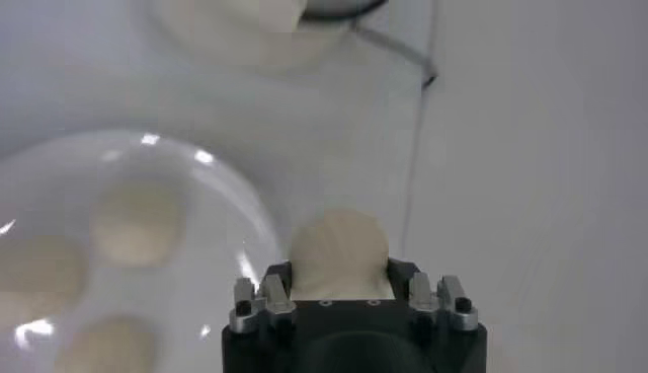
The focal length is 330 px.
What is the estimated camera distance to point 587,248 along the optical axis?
0.712 meters

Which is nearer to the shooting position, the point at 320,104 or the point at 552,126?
the point at 320,104

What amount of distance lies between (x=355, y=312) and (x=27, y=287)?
323mm

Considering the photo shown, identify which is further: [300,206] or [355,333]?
[300,206]

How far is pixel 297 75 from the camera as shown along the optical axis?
44.1 cm

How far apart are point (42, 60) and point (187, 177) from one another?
6.83 inches

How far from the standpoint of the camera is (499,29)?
24.70 inches

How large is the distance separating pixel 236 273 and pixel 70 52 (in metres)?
0.284

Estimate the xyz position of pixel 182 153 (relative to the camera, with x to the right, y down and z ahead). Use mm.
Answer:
(-151, -41, 349)

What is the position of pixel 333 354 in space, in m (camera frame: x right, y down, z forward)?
(0.003, 0.062, 0.127)

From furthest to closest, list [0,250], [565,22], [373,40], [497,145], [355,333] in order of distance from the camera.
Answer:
[565,22], [497,145], [373,40], [0,250], [355,333]

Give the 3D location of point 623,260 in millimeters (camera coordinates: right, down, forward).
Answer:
(702, 161, 782)

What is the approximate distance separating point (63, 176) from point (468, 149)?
0.556 m

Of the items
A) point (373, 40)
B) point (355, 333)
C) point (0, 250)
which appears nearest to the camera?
point (355, 333)

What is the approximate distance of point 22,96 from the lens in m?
0.313

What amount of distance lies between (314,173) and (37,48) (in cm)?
31.3

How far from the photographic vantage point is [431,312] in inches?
5.99

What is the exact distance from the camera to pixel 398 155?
0.509 metres

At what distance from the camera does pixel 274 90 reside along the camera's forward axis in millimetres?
426

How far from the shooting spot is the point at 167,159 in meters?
0.346

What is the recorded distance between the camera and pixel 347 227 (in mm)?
240

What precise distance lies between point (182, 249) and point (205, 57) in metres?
0.223

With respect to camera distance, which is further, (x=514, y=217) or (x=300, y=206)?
(x=514, y=217)
